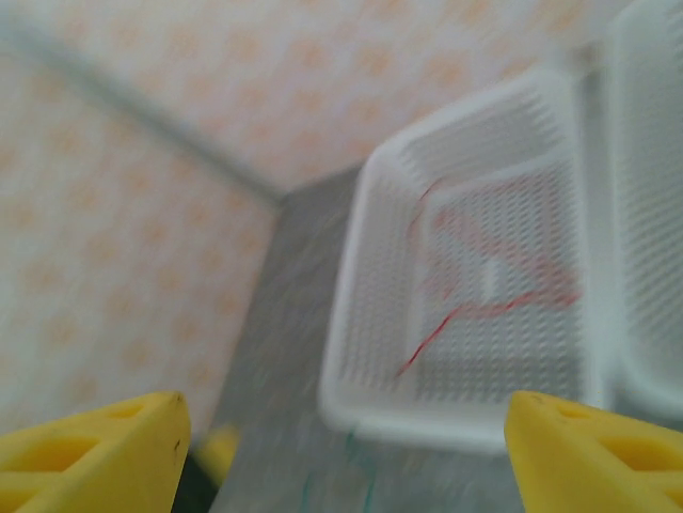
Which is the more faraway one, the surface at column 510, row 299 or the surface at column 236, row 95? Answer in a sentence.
That would be the surface at column 236, row 95.
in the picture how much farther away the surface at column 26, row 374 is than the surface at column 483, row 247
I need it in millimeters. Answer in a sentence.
The surface at column 26, row 374 is farther by 128 mm.
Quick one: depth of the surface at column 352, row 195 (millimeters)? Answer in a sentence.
Its depth is about 736 mm.
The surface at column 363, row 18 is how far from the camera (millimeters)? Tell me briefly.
Around 499 mm.
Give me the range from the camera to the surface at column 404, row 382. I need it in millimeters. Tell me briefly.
477 mm, roughly.
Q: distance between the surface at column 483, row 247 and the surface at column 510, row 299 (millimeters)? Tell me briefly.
Somewhere around 76 mm.
